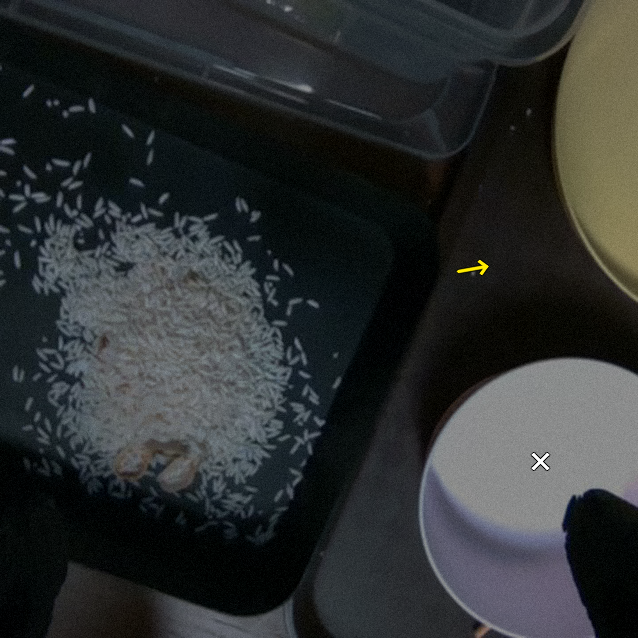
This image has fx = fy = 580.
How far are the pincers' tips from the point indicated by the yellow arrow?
approximately 0.204 m
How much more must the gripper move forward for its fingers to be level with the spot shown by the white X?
approximately 0.151 m
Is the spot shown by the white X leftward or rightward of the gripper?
right
